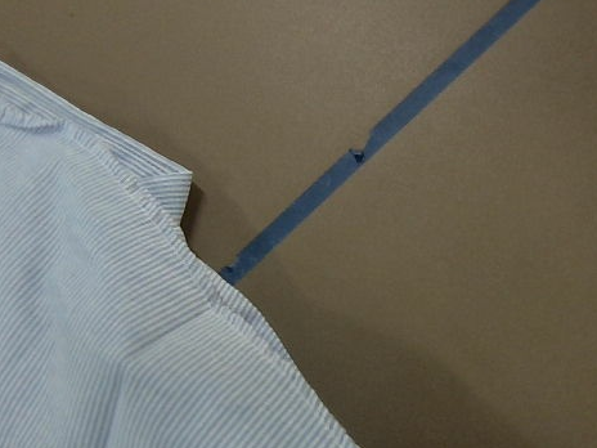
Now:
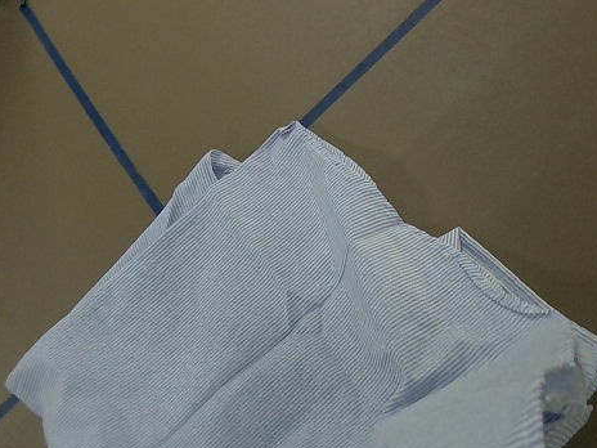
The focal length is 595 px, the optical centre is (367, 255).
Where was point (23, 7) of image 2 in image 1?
out of view
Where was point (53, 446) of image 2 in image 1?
out of view
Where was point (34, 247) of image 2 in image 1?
out of view
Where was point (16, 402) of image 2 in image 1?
out of view
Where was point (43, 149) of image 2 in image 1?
out of view
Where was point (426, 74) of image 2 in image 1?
out of view
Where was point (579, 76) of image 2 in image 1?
out of view
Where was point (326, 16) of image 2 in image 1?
out of view
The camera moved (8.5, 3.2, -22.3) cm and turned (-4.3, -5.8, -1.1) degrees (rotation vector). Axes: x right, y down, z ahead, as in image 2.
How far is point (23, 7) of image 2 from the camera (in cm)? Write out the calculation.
Same point in image 1: out of view, so can't triangulate
Estimated depth ~ 61.7 cm
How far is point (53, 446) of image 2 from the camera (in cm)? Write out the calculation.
Same point in image 1: out of view, so can't triangulate
Estimated depth ~ 47.9 cm
